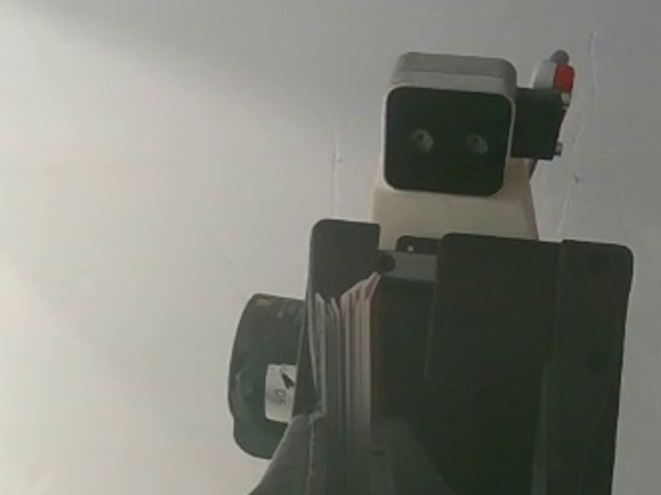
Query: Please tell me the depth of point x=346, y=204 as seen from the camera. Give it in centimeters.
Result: About 73.6cm from the camera.
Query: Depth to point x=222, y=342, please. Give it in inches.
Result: Looks like 31.3in.
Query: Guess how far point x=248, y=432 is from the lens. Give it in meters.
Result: The camera is 0.377m from point x=248, y=432.
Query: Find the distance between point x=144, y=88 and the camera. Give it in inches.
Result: About 29.7in from the camera.
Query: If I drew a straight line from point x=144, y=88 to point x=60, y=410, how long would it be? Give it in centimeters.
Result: Approximately 33.0cm.
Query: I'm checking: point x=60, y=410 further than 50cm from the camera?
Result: yes
